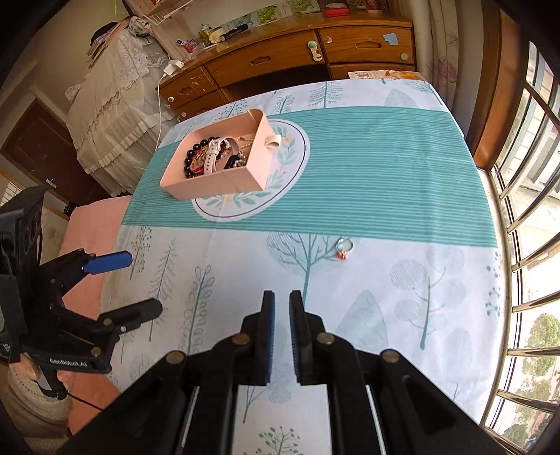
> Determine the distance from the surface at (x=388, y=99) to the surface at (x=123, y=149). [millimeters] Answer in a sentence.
The vector from the surface at (x=388, y=99) to the surface at (x=123, y=149) has a length of 1586 millimeters.
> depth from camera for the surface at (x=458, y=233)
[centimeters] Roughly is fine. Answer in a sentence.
In this image, the depth of the surface at (x=458, y=233) is roughly 17 centimeters.
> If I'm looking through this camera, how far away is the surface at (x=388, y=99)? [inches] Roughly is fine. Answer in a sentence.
From the viewpoint of this photo, the surface at (x=388, y=99) is 11 inches away.
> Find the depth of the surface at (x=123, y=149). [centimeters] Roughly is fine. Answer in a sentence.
From the viewpoint of this photo, the surface at (x=123, y=149) is 110 centimeters away.
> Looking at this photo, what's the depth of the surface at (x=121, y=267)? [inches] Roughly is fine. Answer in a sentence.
The surface at (x=121, y=267) appears at a camera distance of 7 inches.
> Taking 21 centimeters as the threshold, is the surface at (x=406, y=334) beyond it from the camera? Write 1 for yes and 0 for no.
0
